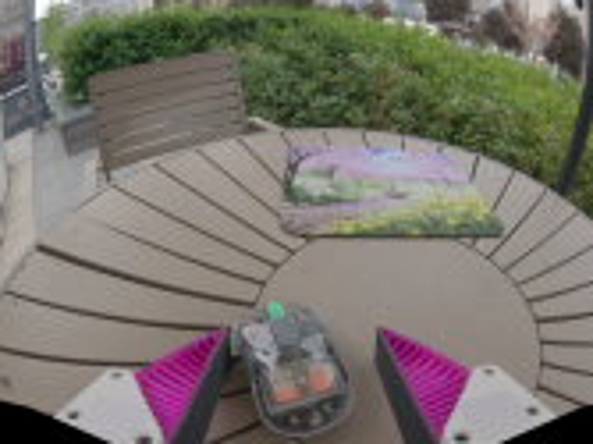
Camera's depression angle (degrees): 37°
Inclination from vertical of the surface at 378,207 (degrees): 89°
